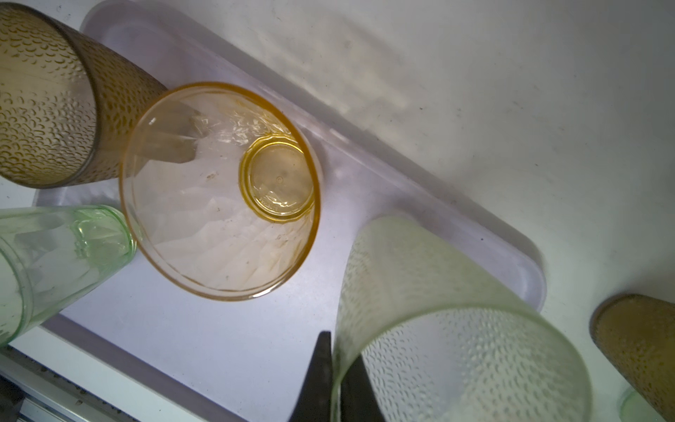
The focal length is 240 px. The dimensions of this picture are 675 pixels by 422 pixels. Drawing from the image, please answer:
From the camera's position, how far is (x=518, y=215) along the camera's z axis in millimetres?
177

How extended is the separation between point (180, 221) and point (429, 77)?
0.575 ft

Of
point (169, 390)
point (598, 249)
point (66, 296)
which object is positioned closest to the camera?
point (66, 296)

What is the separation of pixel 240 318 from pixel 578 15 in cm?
32.1

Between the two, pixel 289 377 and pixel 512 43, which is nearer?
pixel 512 43

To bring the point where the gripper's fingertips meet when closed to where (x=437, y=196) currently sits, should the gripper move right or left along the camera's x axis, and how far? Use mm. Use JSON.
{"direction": "right", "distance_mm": 77}

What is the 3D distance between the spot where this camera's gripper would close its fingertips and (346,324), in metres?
0.01

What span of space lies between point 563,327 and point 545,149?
137mm

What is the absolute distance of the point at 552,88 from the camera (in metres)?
0.16

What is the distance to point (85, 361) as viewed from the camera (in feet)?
0.77

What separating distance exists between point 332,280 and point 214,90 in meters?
0.15

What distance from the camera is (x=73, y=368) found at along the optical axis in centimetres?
23.6

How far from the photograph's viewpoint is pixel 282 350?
0.21 m

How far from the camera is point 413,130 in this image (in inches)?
6.74

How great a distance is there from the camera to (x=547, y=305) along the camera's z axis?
0.624ft

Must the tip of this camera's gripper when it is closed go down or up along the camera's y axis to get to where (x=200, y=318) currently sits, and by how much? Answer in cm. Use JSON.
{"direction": "down", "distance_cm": 4.2}

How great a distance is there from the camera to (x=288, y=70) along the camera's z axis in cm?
16.9

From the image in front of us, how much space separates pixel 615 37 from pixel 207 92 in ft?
0.80

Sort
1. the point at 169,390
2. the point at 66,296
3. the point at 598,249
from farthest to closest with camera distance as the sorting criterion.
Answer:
1. the point at 169,390
2. the point at 598,249
3. the point at 66,296

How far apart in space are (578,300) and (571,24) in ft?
0.61

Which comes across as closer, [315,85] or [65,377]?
[315,85]

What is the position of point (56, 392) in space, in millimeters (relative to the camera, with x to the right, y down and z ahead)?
(-298, 185, 252)

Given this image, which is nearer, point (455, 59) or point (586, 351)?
point (455, 59)

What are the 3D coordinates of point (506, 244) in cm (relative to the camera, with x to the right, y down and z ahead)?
(12.4, 2.6, 17.3)

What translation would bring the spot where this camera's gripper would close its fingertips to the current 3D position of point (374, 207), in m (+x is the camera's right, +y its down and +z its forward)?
(0.030, -0.050, 0.087)

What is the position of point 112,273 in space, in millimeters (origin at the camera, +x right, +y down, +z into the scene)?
(-176, 49, 186)

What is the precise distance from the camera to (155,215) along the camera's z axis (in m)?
0.11
